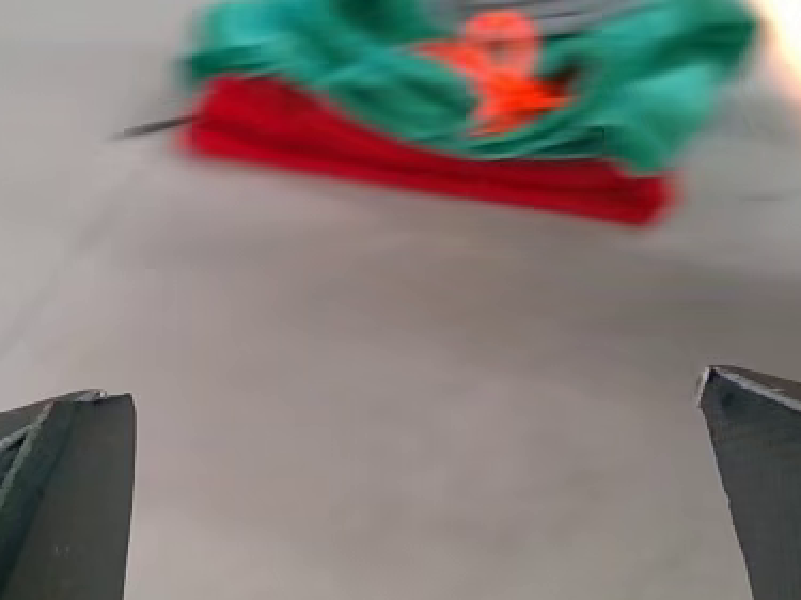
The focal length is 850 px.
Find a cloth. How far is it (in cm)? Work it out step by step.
Pixel: (250, 120)
Edge pixels: (198, 109), (670, 199)
Size in the image = √((670 - 198)² + (199 - 109)²) = 481 px
Actual size ≈ 22.0 cm
Depth = focal length × actual size / size in the image = 850 × 22.0 / 481 = 38.9 cm
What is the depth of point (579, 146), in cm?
35.8
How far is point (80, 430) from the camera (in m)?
0.08
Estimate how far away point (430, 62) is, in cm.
37.6
